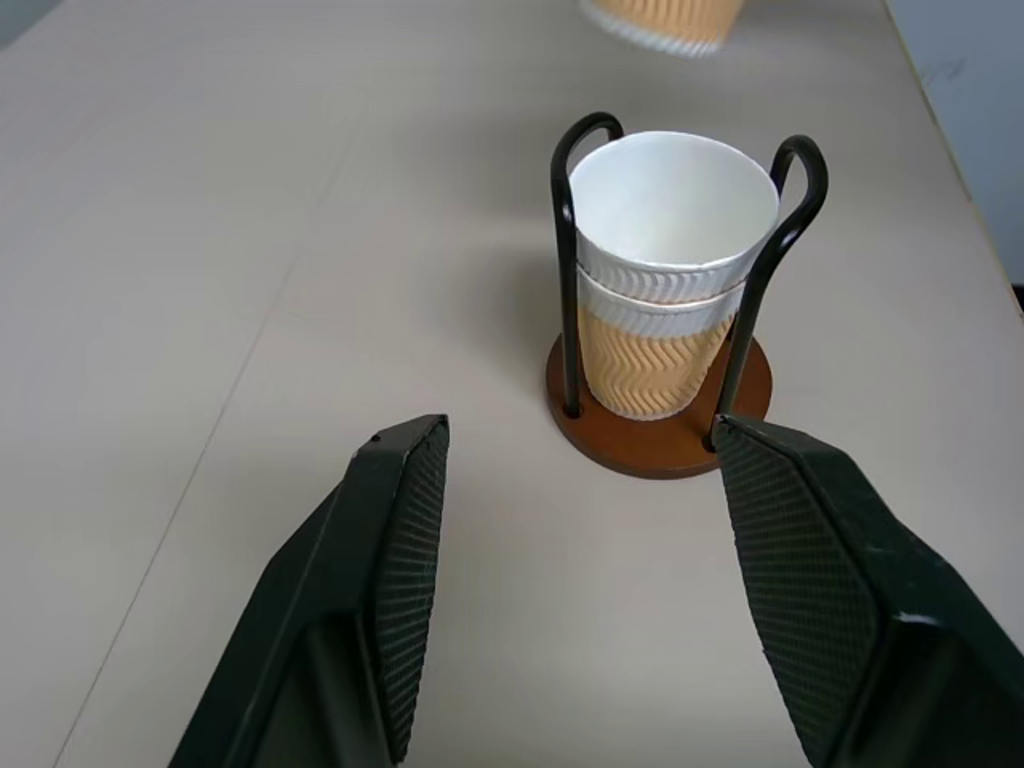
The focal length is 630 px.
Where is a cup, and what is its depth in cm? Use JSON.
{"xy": [648, 352], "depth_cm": 25.0}
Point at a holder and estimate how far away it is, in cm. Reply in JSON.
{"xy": [666, 448], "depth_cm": 28.8}
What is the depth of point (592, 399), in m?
0.308
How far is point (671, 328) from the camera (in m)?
0.236
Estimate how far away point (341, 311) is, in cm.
38.3
